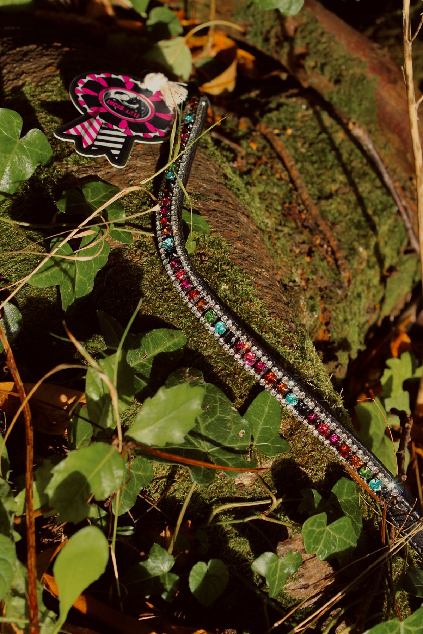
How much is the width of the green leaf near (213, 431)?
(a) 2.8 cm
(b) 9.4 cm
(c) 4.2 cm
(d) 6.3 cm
d
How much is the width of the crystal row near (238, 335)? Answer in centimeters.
1.6 cm
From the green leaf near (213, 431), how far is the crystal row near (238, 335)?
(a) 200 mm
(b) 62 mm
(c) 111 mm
b
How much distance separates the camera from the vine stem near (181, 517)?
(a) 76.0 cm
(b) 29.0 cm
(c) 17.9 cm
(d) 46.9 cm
b
